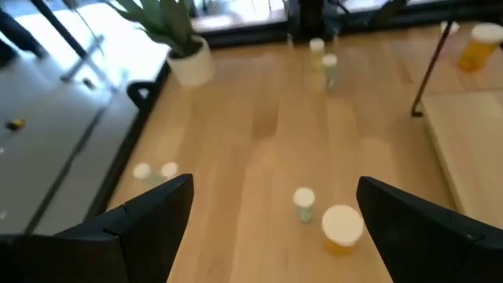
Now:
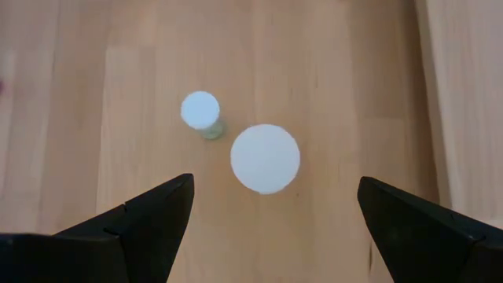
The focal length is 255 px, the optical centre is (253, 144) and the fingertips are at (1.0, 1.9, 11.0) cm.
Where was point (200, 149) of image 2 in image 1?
[298, 228]
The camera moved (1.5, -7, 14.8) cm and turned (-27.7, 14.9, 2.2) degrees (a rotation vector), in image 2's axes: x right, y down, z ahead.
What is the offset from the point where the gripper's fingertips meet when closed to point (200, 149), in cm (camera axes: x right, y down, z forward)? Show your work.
Match in image 1: (298, 228)
Lens distortion: small
Without the rotation = (298, 228) rotated by (27.7, -14.9, -2.2) degrees = (230, 100)
Shift in y = 100 − 149 = -49 px
Pixels from centre = 100 − 144 = -44 px
Depth = (focal length × move down − pixels from centre × move ahead) ÷ shift = (255 × (-7) − (-44) × 14.8) ÷ (-49) = (-1785 − (-651.2)) ÷ (-49) = -1133.8 ÷ (-49) = 23.1 cm
Right of the camera = (x − centre x) × depth ÷ focal length = (200 − 253) × 23.1 ÷ 255 = -4.8 cm
Down from the camera = (y − centre y) × depth ÷ focal length = (149 − 144) × 23.1 ÷ 255 = 0.5 cm
Offset = (right, down, depth) − fingertips = (-4.8, 0.5, 23.1) − (1.0, 1.9, 11.0) = (-5.8, -1.4, 12.1) cm
Between the fingers? no
